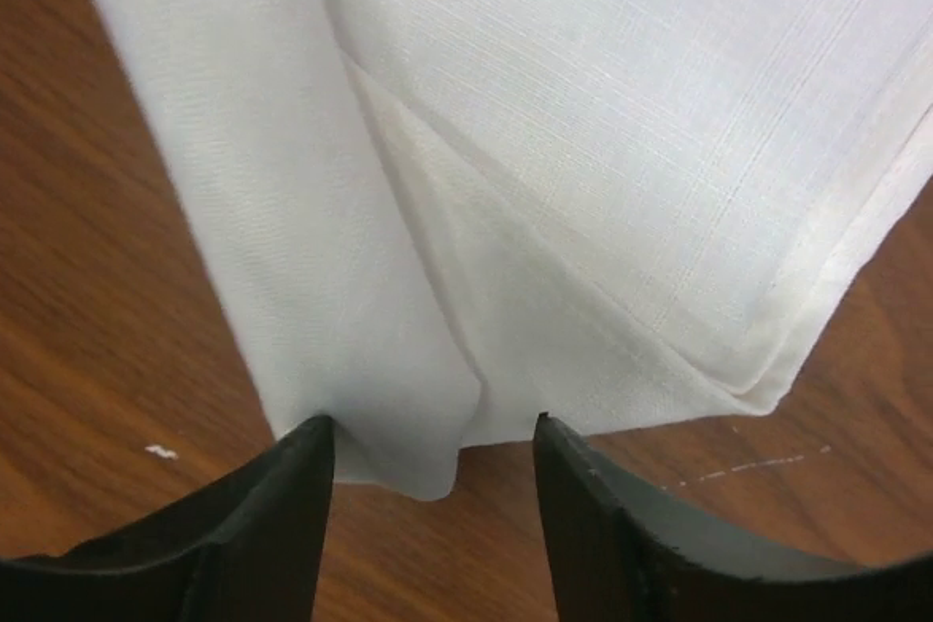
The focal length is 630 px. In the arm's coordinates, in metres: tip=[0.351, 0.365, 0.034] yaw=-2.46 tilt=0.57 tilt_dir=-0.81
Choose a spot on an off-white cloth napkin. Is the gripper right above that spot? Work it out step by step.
Off-white cloth napkin: pixel (490, 194)
Going straight down, the gripper lands at: (433, 417)
Gap right in the image ≈ 0.013 m
Gap up in the image ≈ 0.054 m
Image right, in the arm's axes = (cos(yaw), sin(yaw)) = (cos(-2.46), sin(-2.46)) = (-0.777, -0.630)
Image up, in the arm's axes = (-sin(yaw), cos(yaw)) = (0.630, -0.777)
Move = gap right × image right + gap up × image up = 0.013 × (-0.777, -0.630) + 0.054 × (0.630, -0.777) = (0.024, -0.050) m
Target = tip + move = (0.351, 0.365) + (0.024, -0.050) = (0.375, 0.315) m
Distance to move = √(0.024² + (-0.050)²) = 0.055 m
Lined up (within 0.02 m)? 0.055 ≥ 0.02, so no
